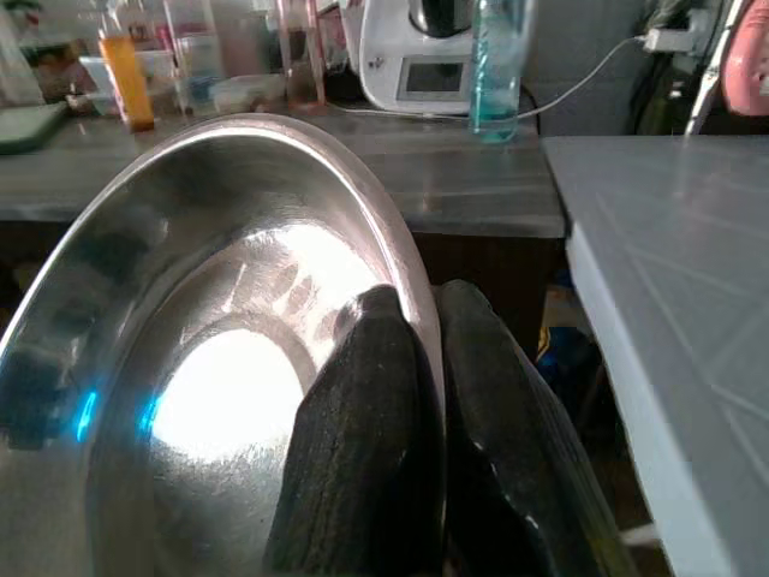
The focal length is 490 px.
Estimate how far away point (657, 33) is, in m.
0.724
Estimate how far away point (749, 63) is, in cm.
56.9
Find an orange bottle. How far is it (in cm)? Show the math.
Pixel: (125, 78)
Endpoints: (115, 87), (144, 77)
Size in pixels = sqrt((144 - 115)**2 + (87 - 77)**2) = 31 px
True size ~ 5.1 cm
Depth = focal length * true size / size in pixels = 490 * 5.1 / 31 = 80.6 cm
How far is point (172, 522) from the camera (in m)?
0.146
